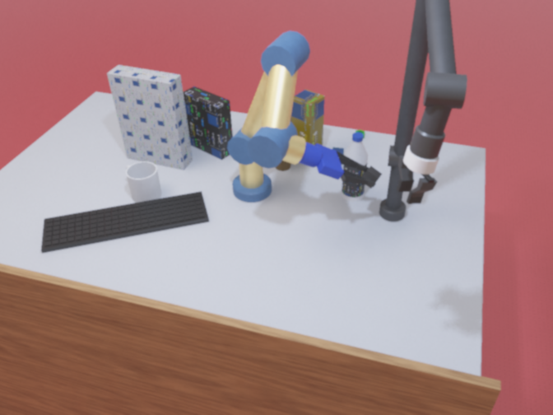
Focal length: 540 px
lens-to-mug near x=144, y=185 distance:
4.9 ft
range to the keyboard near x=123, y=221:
4.8 ft
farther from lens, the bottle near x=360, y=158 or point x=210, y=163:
Point x=210, y=163
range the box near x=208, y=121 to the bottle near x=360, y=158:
1.6 ft
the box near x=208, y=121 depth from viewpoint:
5.4 ft
